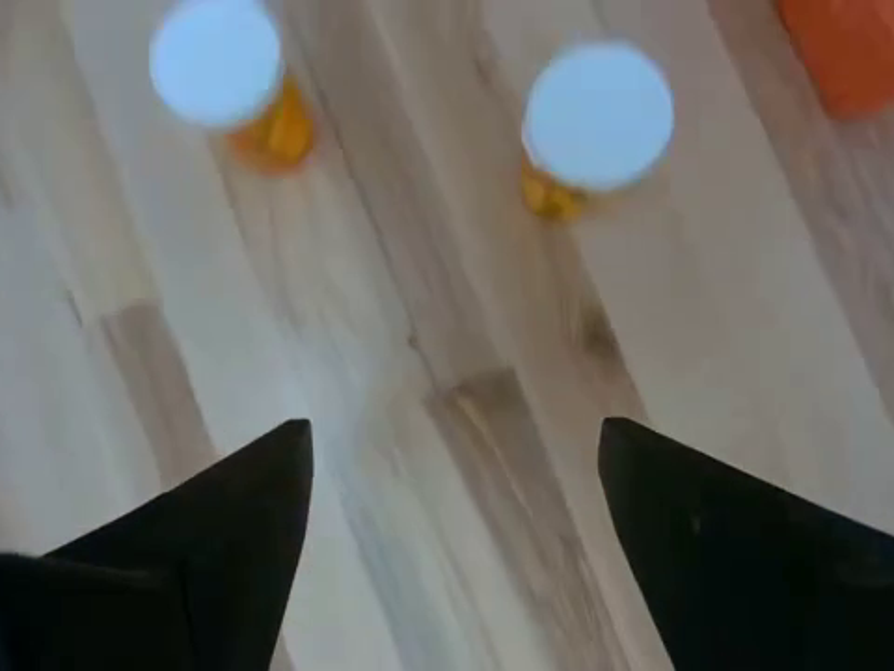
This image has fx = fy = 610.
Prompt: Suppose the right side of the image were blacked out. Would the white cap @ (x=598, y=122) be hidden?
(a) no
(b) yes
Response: b

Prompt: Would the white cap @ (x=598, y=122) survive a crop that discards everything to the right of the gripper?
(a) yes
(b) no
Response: b

